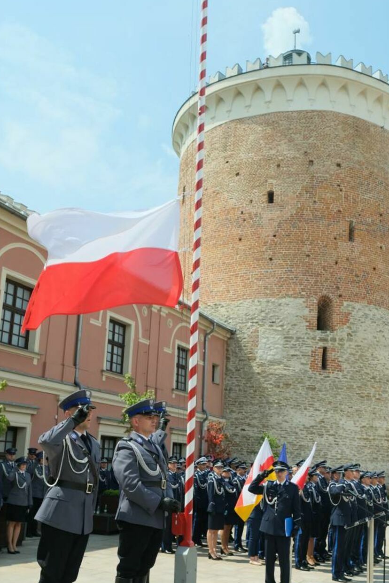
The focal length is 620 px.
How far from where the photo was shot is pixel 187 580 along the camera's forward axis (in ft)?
15.5

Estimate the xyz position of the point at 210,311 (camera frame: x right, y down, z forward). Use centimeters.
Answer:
(76, 98, 2941)

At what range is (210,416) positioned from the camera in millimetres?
26764

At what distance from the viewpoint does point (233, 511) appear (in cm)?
1258

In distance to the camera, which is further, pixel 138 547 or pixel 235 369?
pixel 235 369

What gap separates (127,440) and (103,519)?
10.7 metres

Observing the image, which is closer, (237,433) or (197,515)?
(197,515)

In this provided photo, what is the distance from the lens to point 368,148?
29830mm

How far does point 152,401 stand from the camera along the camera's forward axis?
5.70 metres

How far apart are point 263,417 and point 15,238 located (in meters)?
14.9

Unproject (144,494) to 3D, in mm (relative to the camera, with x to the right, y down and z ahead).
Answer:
(-401, 1641, 4907)

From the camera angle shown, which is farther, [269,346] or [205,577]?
[269,346]

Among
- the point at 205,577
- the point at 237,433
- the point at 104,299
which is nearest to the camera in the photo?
the point at 104,299

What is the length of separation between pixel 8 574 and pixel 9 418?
6751 millimetres

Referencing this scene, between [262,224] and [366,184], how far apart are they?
537cm

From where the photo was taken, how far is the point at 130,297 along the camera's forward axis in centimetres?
613

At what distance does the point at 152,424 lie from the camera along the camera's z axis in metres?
5.43

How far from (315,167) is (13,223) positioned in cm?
1667

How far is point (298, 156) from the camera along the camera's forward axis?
2905 cm

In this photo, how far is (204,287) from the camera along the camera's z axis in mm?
30140

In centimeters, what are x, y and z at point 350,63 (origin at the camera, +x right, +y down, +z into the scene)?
(765, -1115, 3066)

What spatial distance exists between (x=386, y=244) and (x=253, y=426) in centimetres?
1074

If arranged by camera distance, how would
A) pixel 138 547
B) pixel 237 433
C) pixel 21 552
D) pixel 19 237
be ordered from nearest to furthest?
pixel 138 547
pixel 21 552
pixel 19 237
pixel 237 433
